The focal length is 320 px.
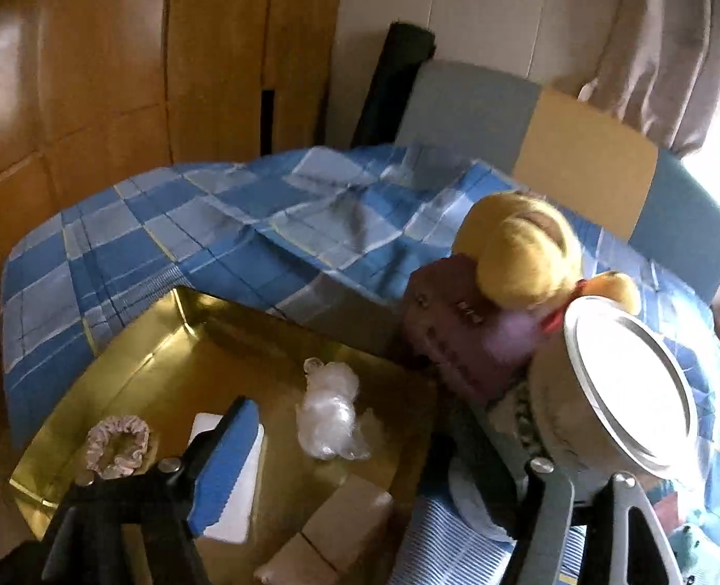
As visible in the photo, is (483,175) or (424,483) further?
(483,175)

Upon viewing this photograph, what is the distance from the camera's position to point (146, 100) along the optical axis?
0.628 metres

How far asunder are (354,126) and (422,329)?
1.259 metres

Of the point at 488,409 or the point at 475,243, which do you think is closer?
the point at 488,409

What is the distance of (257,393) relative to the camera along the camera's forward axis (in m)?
0.264

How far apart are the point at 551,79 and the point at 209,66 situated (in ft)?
3.577

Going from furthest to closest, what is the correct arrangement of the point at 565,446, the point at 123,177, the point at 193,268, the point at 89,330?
the point at 123,177 → the point at 193,268 → the point at 89,330 → the point at 565,446

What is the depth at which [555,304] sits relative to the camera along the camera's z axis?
8.37 inches

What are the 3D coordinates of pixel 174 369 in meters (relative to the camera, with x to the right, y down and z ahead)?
(-0.182, 0.073, 0.269)

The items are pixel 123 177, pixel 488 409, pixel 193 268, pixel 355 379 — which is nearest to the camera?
pixel 488 409

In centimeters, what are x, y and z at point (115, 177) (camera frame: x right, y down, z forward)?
(-69.1, -34.2, 66.9)

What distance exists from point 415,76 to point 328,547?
45.96 inches

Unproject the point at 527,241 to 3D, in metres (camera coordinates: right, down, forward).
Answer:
(0.100, -0.032, 0.172)

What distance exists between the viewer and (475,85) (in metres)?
0.741

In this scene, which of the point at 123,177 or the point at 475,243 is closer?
the point at 475,243

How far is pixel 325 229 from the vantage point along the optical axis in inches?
19.06

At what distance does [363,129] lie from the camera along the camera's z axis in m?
1.029

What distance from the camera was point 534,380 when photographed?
0.513 ft

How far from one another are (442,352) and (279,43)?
1.205 meters

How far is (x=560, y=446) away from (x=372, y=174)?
64.3cm

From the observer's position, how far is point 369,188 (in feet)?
1.901

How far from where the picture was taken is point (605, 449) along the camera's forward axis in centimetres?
10.0

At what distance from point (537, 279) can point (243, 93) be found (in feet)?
3.663
